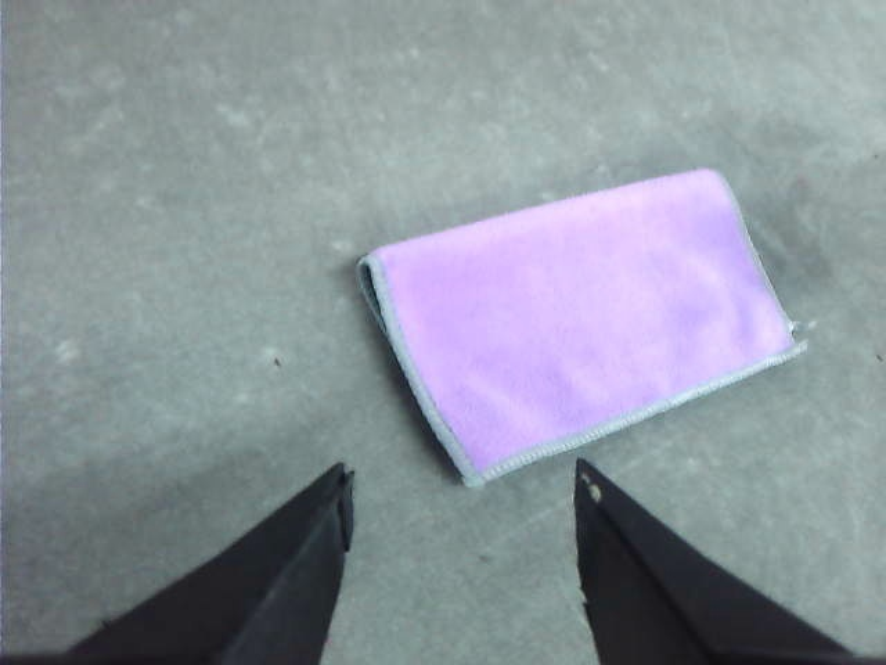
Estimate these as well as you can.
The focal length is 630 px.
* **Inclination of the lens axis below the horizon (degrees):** 60
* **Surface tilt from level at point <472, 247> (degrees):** 10
